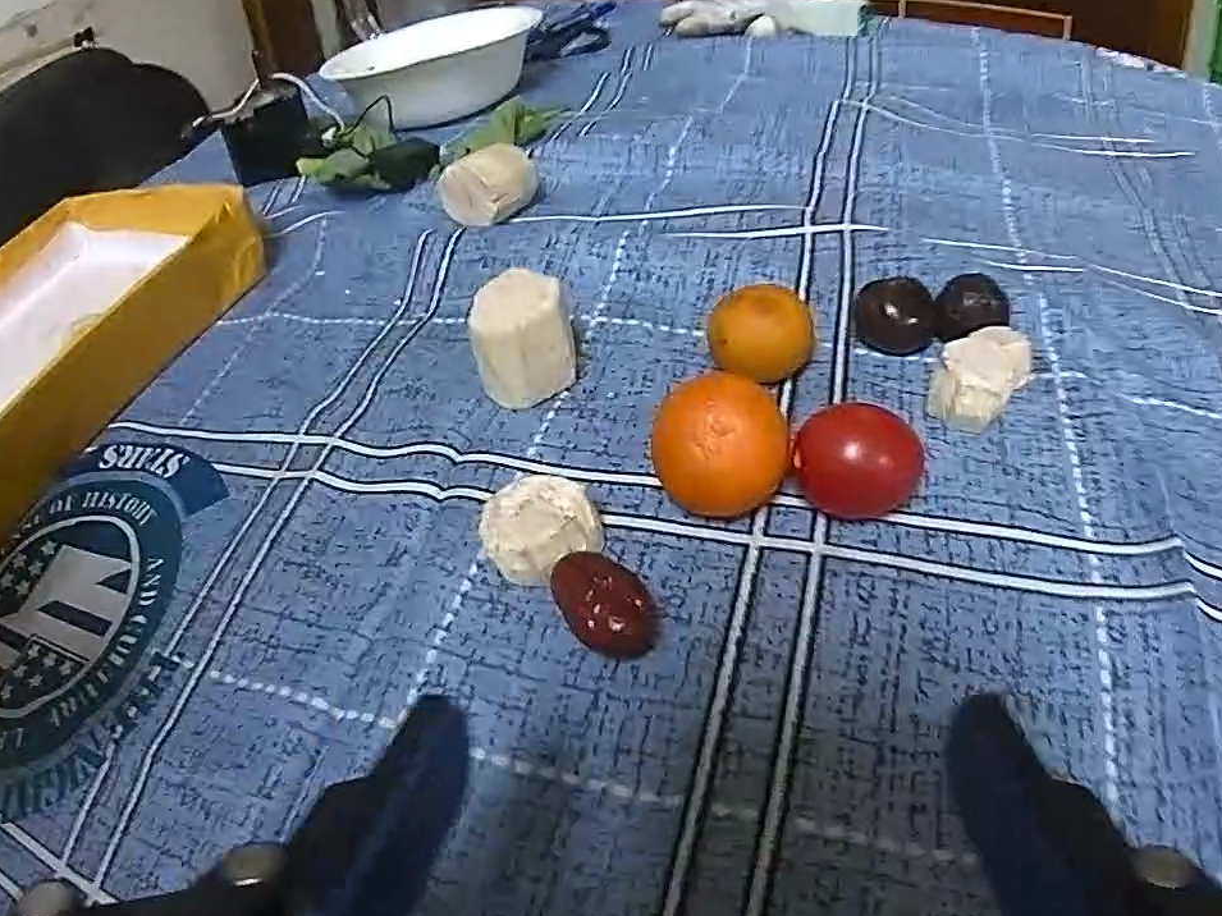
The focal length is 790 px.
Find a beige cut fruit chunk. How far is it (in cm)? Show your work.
Position in the image: (518, 321)
Endpoints: (472, 348), (570, 329)
Size in the image = √((570 − 472)² + (348 − 329)²) = 100 px
Actual size ≈ 3.0 cm
Depth = focal length × actual size / size in the image = 790 × 3.0 / 100 = 23.7 cm
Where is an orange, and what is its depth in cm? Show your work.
Position in the image: (717, 431)
Endpoints: (688, 382), (752, 510)
Size in the image = √((752 − 688)² + (510 − 382)²) = 143 px
Actual size ≈ 3.5 cm
Depth = focal length × actual size / size in the image = 790 × 3.5 / 143 = 19.3 cm
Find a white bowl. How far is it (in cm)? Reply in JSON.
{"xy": [447, 68], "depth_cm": 39.7}
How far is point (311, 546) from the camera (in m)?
0.206
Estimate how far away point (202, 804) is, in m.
0.150
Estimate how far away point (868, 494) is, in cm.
18.7
